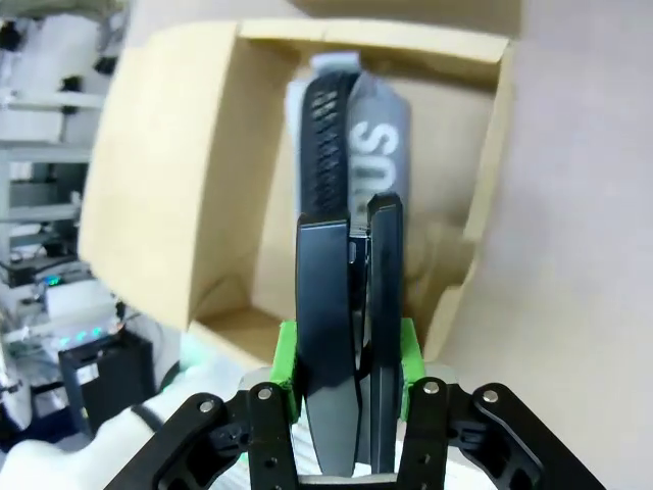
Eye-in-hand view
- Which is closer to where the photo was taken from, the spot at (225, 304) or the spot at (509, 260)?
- The nearer one is the spot at (509, 260).
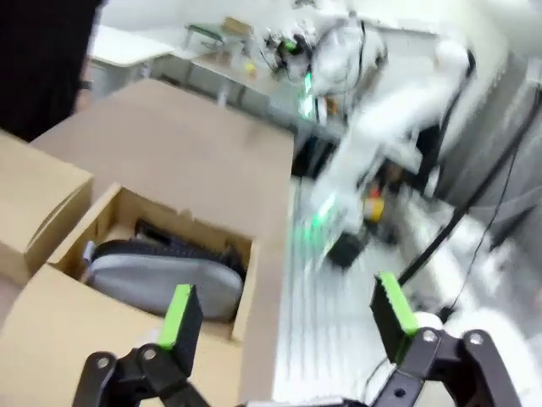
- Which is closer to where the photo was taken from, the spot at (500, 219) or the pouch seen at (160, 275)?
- The nearer one is the pouch seen at (160, 275).
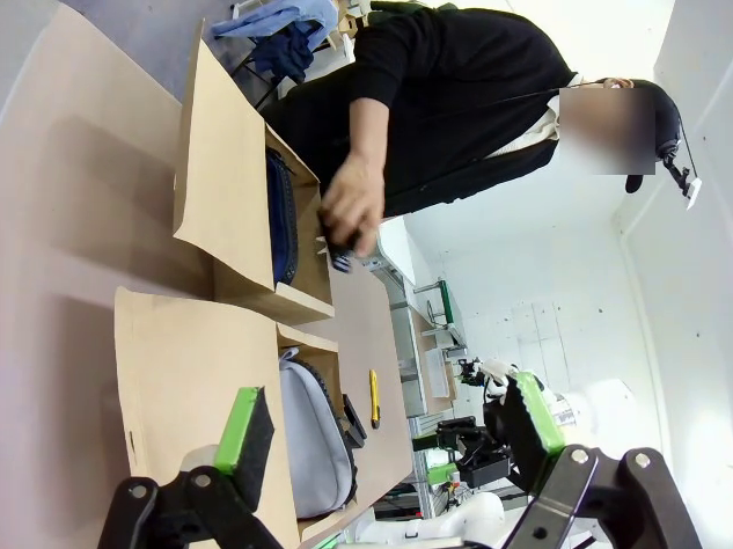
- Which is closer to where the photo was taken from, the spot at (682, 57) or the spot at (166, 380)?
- The nearer one is the spot at (166, 380).
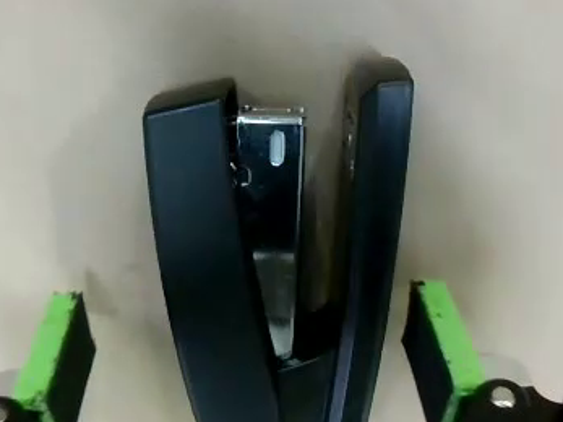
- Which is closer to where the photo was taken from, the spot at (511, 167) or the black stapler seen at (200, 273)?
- The nearer one is the black stapler seen at (200, 273).
